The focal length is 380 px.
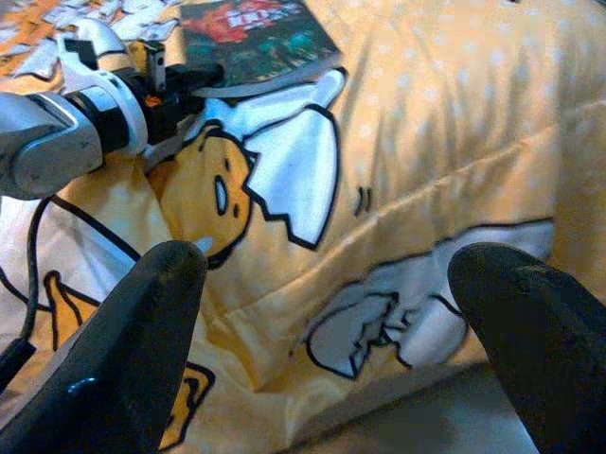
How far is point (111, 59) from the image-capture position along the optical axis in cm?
36.6

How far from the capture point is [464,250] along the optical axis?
9.6cm

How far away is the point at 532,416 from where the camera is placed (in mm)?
74

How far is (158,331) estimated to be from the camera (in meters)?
0.070

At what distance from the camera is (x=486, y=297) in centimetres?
8.7

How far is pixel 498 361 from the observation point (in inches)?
3.34

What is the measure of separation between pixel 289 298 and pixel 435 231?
5.68 inches

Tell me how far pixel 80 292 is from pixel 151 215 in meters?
0.079

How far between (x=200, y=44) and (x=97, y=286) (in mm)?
291

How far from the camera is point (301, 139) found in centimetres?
32.2

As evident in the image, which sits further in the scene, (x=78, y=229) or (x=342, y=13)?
(x=342, y=13)

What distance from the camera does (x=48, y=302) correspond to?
0.282 m

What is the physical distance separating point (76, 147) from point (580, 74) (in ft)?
1.315

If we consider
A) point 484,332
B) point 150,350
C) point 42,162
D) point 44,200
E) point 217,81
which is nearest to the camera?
point 150,350

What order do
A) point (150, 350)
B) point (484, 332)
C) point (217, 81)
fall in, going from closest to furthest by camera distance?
point (150, 350), point (484, 332), point (217, 81)

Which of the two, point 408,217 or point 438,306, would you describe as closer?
point 408,217

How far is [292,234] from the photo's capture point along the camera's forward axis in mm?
315

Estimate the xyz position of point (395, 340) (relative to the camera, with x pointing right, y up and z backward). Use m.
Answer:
(0.101, -0.128, -0.412)

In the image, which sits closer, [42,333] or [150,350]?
[150,350]

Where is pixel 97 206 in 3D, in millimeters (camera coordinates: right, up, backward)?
(-156, 12, -289)

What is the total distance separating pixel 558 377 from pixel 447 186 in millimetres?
281

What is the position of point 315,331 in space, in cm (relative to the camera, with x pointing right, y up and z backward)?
(1.3, -10.6, -37.3)

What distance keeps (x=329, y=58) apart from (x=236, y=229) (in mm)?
180
